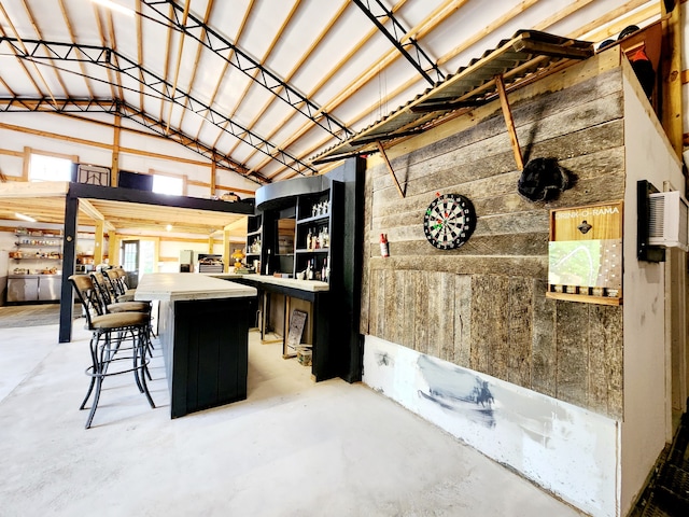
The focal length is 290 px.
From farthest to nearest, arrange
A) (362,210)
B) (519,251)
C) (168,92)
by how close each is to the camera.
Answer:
(168,92), (362,210), (519,251)

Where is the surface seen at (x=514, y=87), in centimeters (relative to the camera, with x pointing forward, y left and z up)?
(187, -108, 109)

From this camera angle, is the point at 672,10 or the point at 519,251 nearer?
the point at 519,251

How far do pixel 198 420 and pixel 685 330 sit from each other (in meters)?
4.44

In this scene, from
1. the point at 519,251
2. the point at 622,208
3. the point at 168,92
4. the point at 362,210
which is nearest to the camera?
the point at 622,208

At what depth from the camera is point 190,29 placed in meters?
5.76

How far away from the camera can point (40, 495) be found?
1.56m

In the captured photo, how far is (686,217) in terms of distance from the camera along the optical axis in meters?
1.85

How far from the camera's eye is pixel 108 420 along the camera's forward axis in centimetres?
231

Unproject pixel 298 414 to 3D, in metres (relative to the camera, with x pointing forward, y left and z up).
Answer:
(2.49, 0.39, -1.33)

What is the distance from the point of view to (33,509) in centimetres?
147

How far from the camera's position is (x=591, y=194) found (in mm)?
1528

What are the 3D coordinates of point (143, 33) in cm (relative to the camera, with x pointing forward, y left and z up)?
(645, 443, 495)

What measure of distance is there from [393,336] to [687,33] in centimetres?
381

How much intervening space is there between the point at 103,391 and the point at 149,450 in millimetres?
1332

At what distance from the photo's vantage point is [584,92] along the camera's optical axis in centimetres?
158

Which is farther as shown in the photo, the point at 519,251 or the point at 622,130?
the point at 519,251

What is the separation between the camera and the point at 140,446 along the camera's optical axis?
2.01m

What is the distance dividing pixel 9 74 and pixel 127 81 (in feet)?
8.22

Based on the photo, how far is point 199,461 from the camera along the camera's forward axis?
1.87 meters

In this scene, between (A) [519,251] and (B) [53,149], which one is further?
(B) [53,149]

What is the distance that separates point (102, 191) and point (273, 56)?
13.3 ft

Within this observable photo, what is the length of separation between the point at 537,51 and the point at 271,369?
362cm
